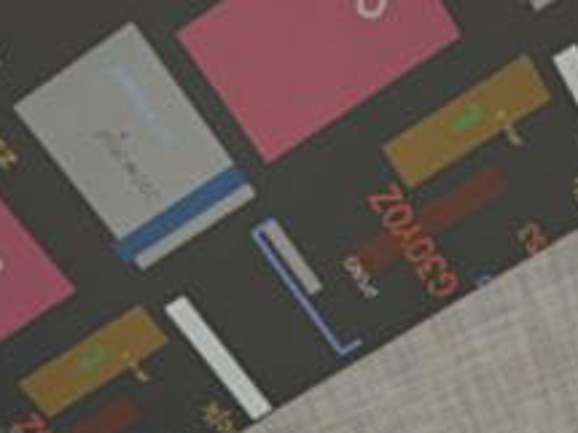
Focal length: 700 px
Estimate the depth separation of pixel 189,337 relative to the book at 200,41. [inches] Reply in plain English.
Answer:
Looks like 1.0 inches.
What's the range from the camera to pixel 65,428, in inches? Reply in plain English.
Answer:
7.3 inches.
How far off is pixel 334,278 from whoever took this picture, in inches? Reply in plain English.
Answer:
It's roughly 7.0 inches from the lens.
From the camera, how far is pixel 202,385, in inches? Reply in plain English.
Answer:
Estimated at 7.3 inches.
